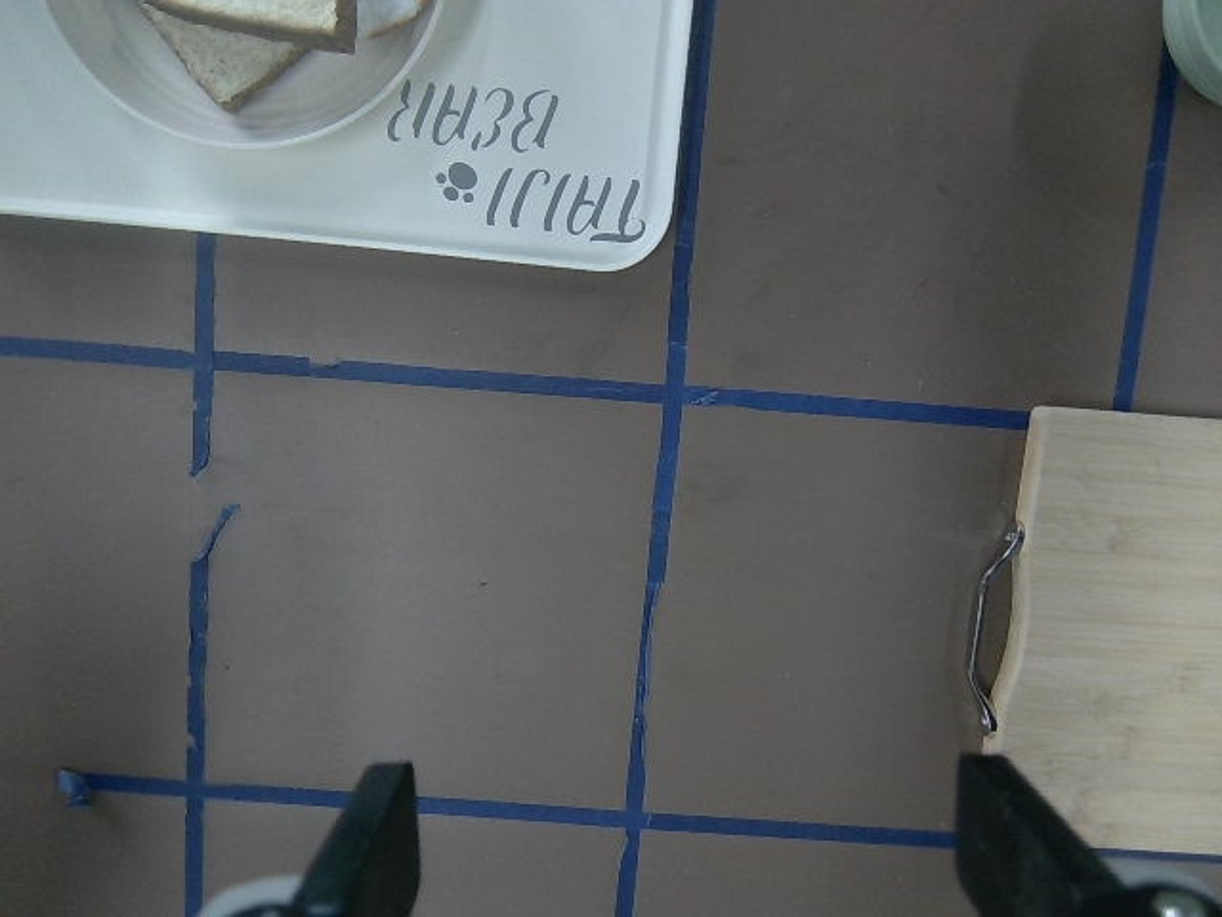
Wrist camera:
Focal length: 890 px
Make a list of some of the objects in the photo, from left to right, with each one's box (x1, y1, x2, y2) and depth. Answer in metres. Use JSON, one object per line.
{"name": "white plastic tray", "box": [0, 0, 691, 271], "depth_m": 0.447}
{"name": "bread slice", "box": [141, 2, 307, 113], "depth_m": 0.422}
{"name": "wooden cutting board", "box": [983, 407, 1222, 854], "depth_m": 0.473}

